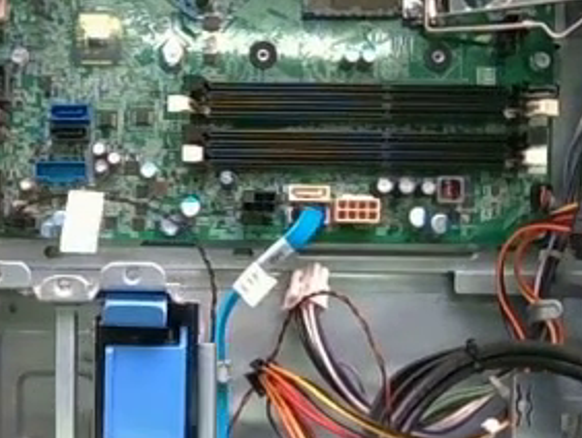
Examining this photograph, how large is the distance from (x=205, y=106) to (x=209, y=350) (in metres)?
0.151

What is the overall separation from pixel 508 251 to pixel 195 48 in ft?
0.528

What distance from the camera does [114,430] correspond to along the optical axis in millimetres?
207

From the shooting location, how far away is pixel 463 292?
0.367 meters

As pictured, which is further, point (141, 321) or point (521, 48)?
point (521, 48)

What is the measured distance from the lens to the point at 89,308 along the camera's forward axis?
21.6 cm

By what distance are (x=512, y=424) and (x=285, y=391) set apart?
0.285ft

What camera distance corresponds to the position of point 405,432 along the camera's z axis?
0.297 metres

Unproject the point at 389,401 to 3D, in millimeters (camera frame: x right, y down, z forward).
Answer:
(38, 71, 321)

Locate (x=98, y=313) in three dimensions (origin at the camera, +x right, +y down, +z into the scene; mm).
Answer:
(-52, 25, 216)

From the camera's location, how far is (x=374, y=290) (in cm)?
36.8

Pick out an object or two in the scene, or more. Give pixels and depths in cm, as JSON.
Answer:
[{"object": "green circuit board", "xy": [289, 11], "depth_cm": 36.2}]

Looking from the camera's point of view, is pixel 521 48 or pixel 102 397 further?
pixel 521 48

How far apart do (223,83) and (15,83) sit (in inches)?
3.54

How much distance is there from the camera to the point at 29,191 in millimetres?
343

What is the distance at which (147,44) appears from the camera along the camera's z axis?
0.354m

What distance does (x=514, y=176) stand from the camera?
14.47 inches

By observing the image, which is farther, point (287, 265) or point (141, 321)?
point (287, 265)
